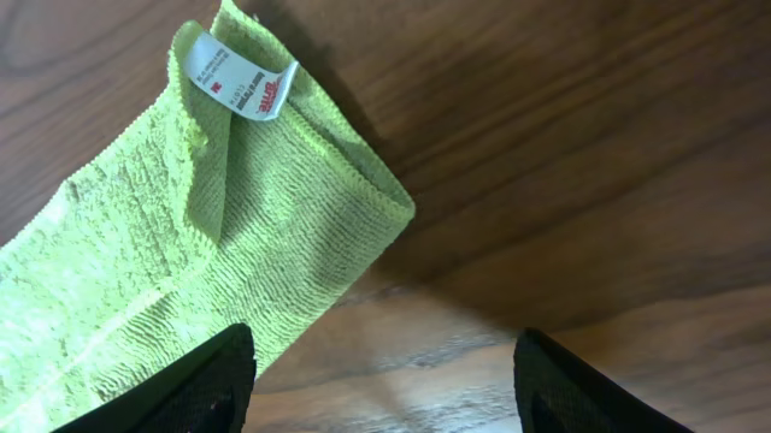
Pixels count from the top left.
Is the gripper's fingertip position past the cloth located at (x=229, y=215) after moving 10cm forward? Reply YES or NO. YES
Is the gripper to the left or right of the white label in the image? Right
Picture-wise, does getting the cloth located at (x=229, y=215) to the white label require moving it down or up? Up
What lateral direction in this image must the cloth located at (x=229, y=215) travel to become aligned with the gripper? Right
Would 3.8cm of travel straight ahead put the fingertips short of the white label? Reply YES or NO. YES
